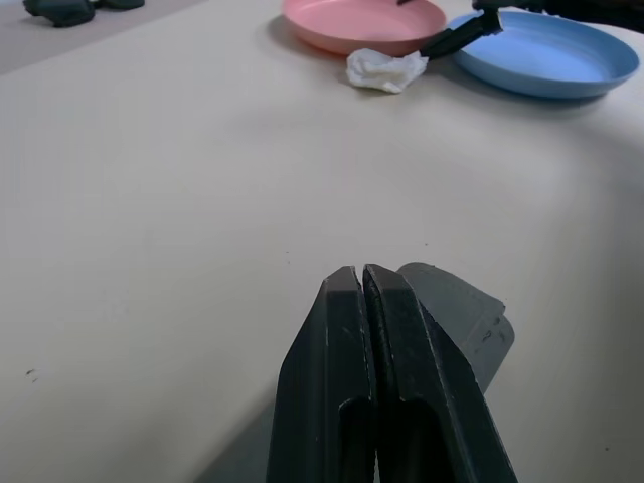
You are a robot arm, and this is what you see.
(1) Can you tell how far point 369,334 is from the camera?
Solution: 7.1 centimeters.
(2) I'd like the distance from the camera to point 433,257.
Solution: 22.6 centimeters.
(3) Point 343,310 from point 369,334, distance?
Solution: 0.6 centimeters.
